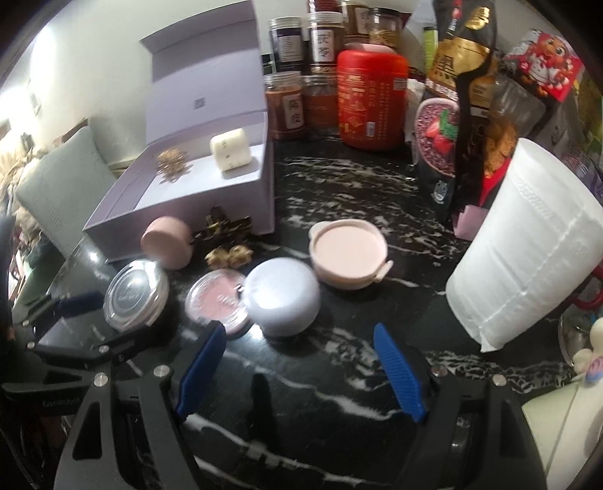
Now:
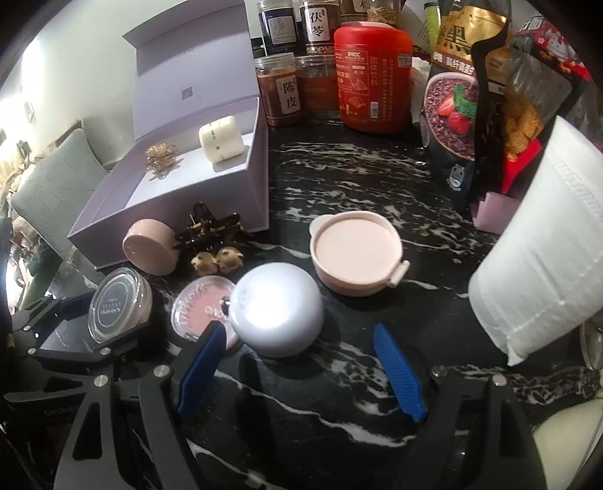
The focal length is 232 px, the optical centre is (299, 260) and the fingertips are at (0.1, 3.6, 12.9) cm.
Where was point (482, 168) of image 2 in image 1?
[464, 184]
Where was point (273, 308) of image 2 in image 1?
[279, 293]
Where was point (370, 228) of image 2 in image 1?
[361, 234]
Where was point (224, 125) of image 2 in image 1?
[235, 136]
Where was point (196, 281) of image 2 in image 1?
[208, 274]
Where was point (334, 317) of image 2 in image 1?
[328, 306]
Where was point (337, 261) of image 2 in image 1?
[333, 259]
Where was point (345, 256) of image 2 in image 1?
[339, 256]
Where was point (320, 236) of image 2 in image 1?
[318, 239]
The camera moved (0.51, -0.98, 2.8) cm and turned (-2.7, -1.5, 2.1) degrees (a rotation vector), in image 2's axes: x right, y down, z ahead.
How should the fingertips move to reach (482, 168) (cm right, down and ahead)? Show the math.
In image 1: (464, 184)
Lens distortion: too large to triangulate
Depth: about 13.6 cm
Right of the camera: about 15.1 cm
Down from the camera: about -7.6 cm
Offset = (right, down, depth) - fingertips = (15.1, -7.6, 13.6) - (0.1, 3.6, 12.9) = (15.0, -11.2, 0.7) cm
Would the fingertips close on that exact spot? no
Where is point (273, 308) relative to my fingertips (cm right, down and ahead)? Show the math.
In image 1: (279, 293)
Lens distortion: small
Without the rotation = (279, 293) rotated by (2.7, 1.5, -2.1) degrees = (286, 282)
Shift in y = 282 - 308 = -26 px
Pixels from centre = 282 - 260 = 22 px
Depth = (focal length * move down - pixels from centre * move ahead) / shift = (232 * (-0.98) - 22 * 2.8) / (-26) = (-227.36 - 61.6) / (-26) = -288.96 / (-26) = 11.1 cm
Right of the camera = (x - centre x) * depth / focal length = (273 - 299) * 11.1 / 232 = -1.2 cm
Down from the camera = (y - centre y) * depth / focal length = (308 - 260) * 11.1 / 232 = 2.3 cm
Offset = (right, down, depth) - fingertips = (-1.2, 2.3, 11.1) - (0.1, 3.6, 12.9) = (-1.3, -1.3, -1.8) cm
Would the fingertips close on that exact spot? maybe
